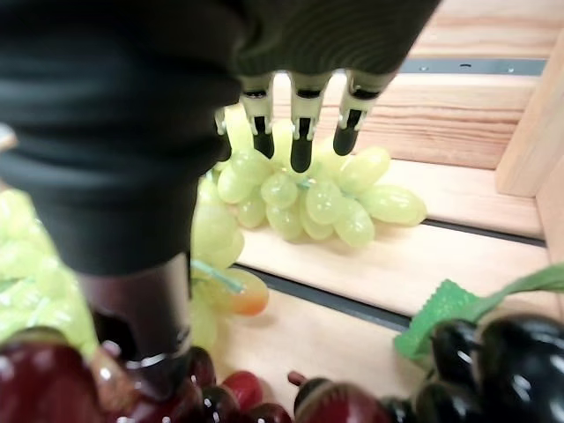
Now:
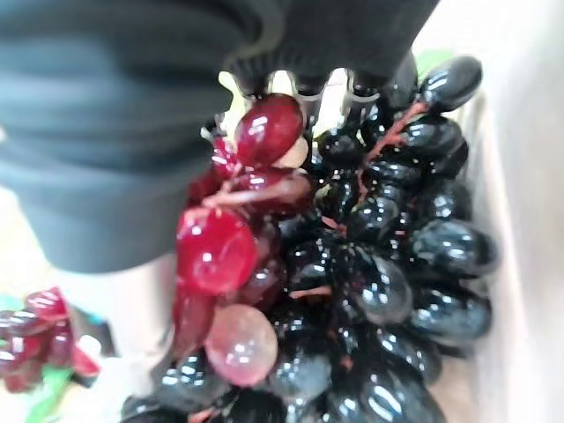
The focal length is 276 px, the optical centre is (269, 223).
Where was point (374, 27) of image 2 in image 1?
on the gripper
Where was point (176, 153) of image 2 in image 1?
on the gripper
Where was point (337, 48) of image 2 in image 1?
on the gripper
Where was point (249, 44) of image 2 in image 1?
on the gripper
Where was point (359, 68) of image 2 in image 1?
on the gripper
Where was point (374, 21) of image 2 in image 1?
on the gripper
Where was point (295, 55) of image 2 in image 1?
on the gripper
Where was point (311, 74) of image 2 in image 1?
on the gripper
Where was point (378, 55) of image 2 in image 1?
on the gripper
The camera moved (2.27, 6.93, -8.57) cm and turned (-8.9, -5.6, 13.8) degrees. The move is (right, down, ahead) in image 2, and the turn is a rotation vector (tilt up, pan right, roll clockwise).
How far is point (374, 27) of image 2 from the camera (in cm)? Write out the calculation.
Same point in image 1: it moves with the camera, so can't triangulate
Estimated depth ~ 7.1 cm
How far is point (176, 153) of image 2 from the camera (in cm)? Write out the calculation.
Same point in image 1: it moves with the camera, so can't triangulate
Estimated depth ~ 5.6 cm
